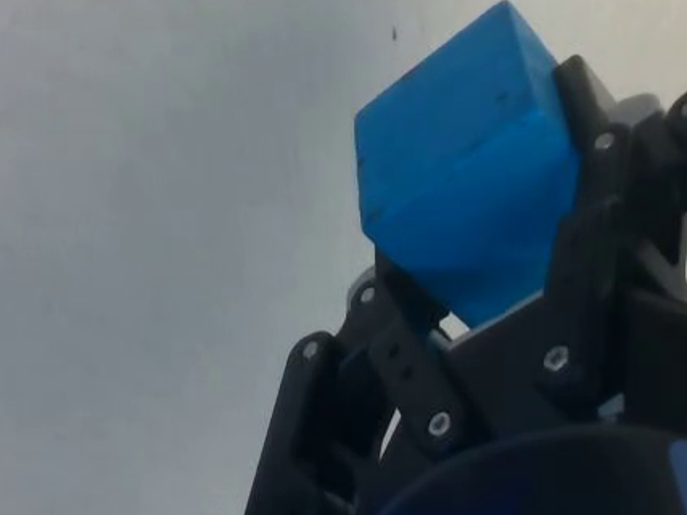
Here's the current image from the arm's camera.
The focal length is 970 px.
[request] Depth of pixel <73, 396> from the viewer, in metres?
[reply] 0.496 m
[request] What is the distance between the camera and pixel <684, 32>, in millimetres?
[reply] 366 mm
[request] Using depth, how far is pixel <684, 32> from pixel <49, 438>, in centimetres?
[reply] 36.4 cm
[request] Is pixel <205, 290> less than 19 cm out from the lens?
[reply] No
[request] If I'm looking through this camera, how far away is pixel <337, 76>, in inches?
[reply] 14.9 in
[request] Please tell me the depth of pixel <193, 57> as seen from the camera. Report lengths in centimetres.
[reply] 37.6 cm
